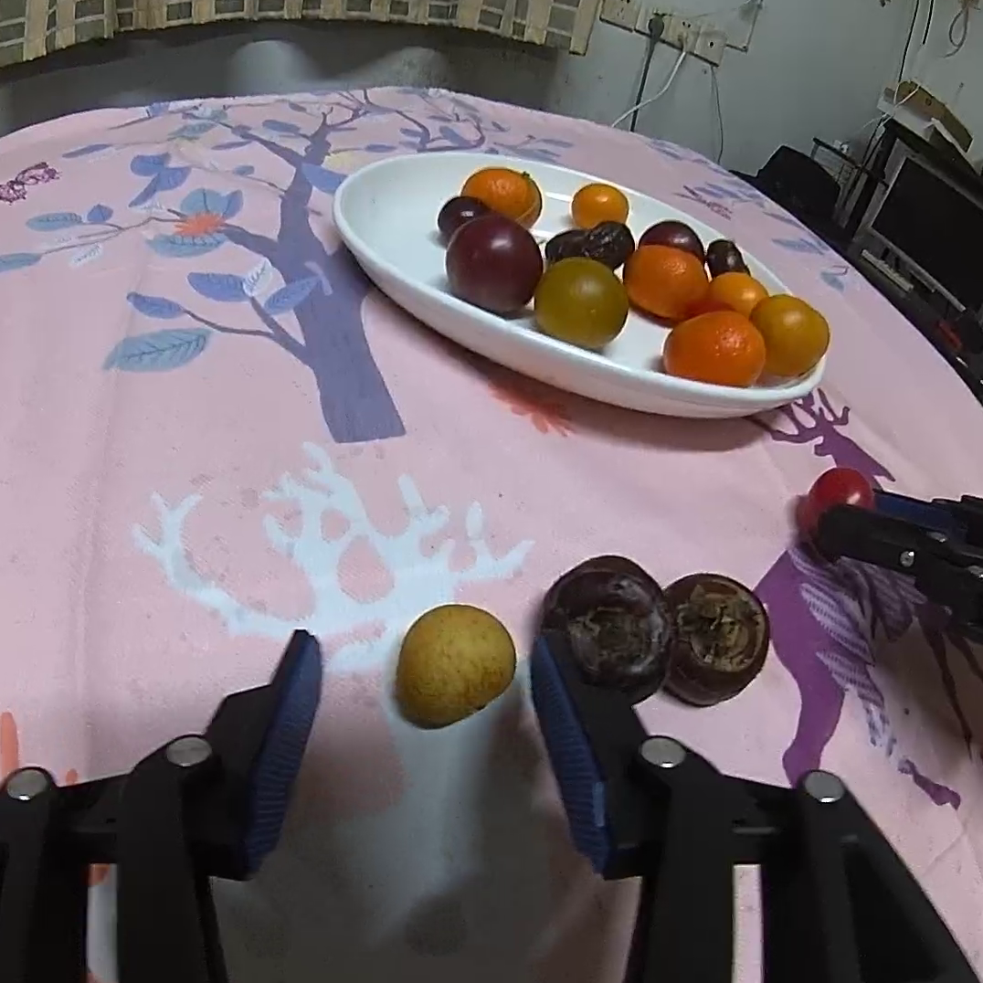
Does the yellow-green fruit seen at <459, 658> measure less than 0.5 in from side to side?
No.
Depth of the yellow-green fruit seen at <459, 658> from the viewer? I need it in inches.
Roughly 4.5 in.
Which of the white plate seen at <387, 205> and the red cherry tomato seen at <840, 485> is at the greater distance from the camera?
The white plate.
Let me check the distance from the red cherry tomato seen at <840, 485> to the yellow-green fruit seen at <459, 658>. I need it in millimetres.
Roughly 156 mm.
